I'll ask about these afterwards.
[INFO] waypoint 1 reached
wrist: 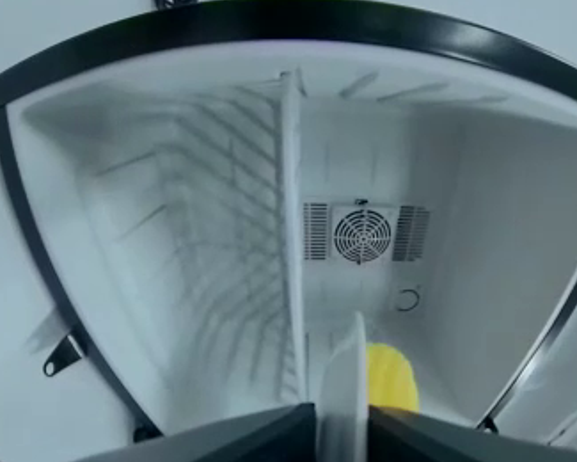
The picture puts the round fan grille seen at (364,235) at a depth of 36.5 cm.
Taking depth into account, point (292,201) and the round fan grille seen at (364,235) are 21.2 cm apart.
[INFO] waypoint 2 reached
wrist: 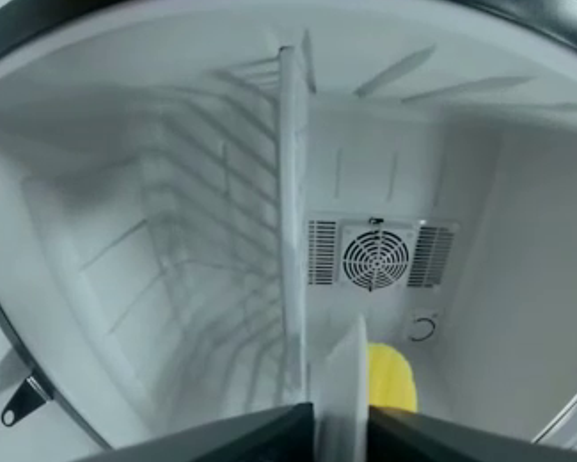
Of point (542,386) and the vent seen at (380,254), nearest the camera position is point (542,386).
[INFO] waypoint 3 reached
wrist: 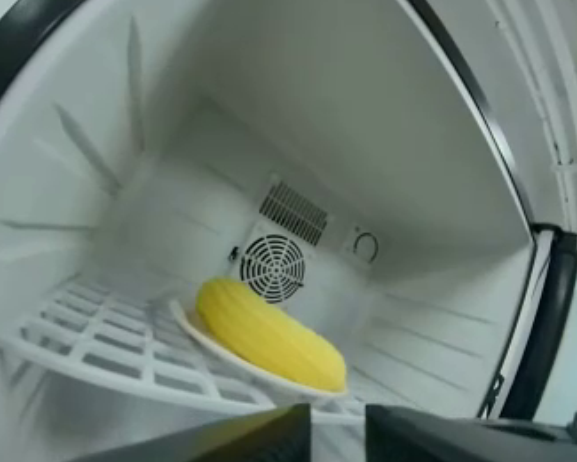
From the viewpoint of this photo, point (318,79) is 20.7 cm away.
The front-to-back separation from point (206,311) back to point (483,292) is 4.1 cm.
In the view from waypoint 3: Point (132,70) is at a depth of 11.5 cm.
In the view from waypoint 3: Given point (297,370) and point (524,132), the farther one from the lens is point (524,132).
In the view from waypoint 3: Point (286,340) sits 17.0 cm from the camera.
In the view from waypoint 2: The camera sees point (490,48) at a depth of 6.1 cm.
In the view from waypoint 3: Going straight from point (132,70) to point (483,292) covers 36.1 cm.
